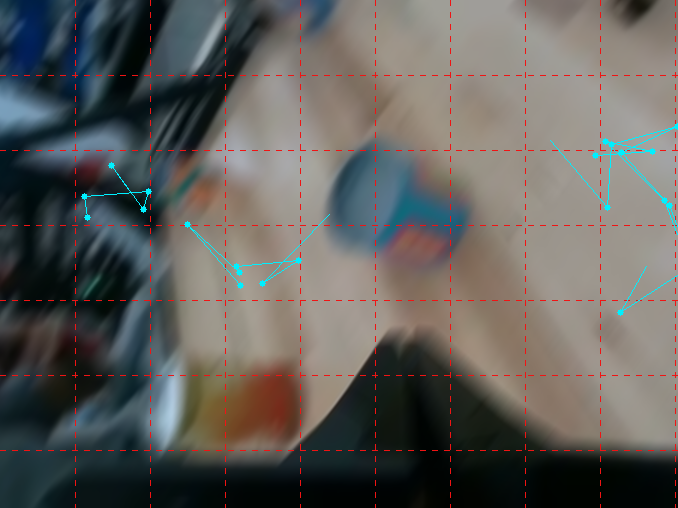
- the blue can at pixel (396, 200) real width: 5.5 cm
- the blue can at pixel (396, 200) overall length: 8.2 cm
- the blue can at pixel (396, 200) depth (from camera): 26.8 cm
